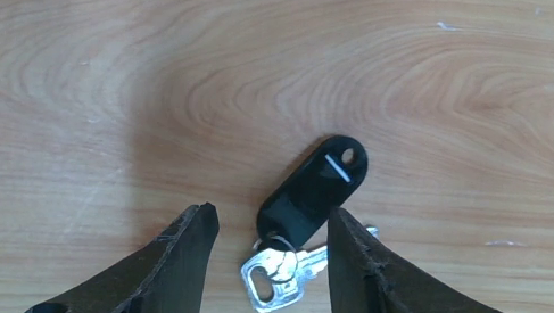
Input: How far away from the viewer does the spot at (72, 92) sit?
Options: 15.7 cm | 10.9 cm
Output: 15.7 cm
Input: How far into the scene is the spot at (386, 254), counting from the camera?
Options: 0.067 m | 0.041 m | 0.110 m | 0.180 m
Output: 0.110 m
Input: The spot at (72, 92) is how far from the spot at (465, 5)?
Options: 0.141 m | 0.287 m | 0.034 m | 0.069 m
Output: 0.141 m
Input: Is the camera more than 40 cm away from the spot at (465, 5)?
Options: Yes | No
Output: No
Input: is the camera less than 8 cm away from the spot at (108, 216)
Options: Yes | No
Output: No
